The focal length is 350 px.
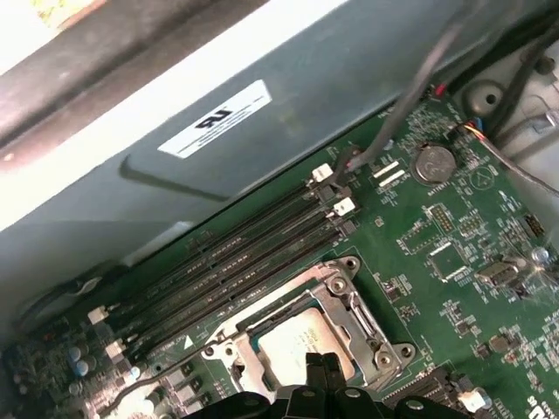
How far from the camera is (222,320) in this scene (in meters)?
0.190

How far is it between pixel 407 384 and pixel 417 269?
63 millimetres

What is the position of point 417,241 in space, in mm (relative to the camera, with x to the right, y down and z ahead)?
(74, 14, 185)

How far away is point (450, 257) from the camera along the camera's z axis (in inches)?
7.23

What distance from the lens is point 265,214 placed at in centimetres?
18.7

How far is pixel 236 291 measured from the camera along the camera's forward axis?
18.9cm

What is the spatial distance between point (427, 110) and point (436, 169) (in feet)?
0.106

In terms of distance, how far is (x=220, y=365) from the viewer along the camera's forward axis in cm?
19.3

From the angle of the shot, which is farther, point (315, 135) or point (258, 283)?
point (258, 283)

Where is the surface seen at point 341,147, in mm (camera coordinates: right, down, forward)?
(33, -36, 185)

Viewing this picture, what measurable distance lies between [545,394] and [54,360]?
27.3 cm

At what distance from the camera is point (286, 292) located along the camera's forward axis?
18.7 cm

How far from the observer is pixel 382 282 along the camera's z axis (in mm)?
186

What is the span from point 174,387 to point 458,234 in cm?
17.8

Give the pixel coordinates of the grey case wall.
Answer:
(288,114)

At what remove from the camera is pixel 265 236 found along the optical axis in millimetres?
188
